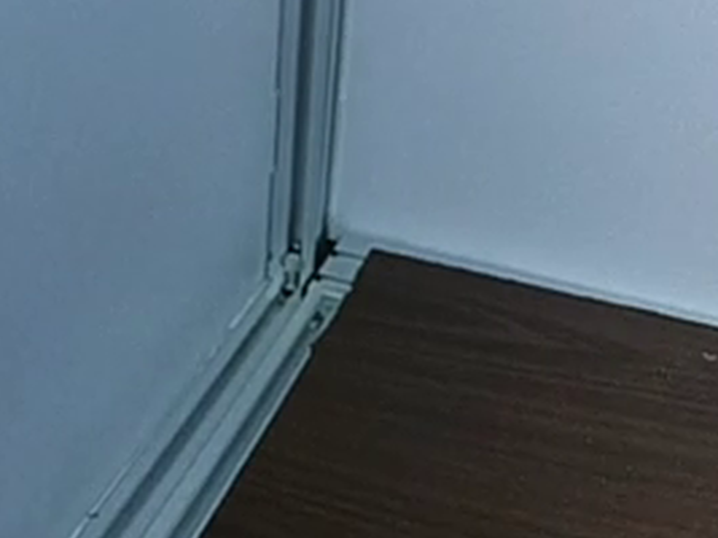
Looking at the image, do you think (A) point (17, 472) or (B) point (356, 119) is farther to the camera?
(B) point (356, 119)

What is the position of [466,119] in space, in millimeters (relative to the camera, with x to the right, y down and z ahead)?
(63, -86, 518)

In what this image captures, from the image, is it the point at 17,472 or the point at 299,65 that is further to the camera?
the point at 299,65

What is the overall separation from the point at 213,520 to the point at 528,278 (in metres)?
0.26

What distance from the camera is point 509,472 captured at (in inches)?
15.16

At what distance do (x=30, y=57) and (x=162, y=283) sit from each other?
16.3 centimetres

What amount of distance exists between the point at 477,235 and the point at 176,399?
0.714ft

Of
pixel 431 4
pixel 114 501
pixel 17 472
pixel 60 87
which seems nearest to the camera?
pixel 60 87

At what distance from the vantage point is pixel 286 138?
525 millimetres

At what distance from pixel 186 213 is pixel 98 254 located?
0.08 meters

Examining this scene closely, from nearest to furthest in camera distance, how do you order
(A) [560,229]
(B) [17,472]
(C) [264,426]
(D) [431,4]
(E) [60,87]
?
(E) [60,87] < (B) [17,472] < (C) [264,426] < (D) [431,4] < (A) [560,229]

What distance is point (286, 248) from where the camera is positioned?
55.2 centimetres

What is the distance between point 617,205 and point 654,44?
0.10 m

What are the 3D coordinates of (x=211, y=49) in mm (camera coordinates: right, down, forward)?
(-68, -100, 403)

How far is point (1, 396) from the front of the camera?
288 millimetres

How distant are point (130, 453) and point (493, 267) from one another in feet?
0.82

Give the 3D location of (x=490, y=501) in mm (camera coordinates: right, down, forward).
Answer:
(55, 97, 369)

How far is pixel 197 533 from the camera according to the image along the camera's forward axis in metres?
0.34

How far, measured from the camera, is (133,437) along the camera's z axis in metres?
0.40

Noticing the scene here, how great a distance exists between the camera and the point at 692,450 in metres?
0.41

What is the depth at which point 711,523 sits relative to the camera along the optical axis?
0.36 meters

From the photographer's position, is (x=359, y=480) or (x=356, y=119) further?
(x=356, y=119)

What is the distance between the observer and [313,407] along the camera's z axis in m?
0.41
